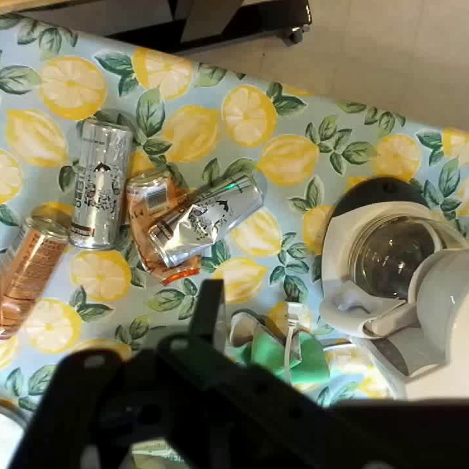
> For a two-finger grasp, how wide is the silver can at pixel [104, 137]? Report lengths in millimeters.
I'd estimate 57 millimetres.
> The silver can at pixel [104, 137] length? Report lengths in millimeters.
Roughly 153 millimetres.
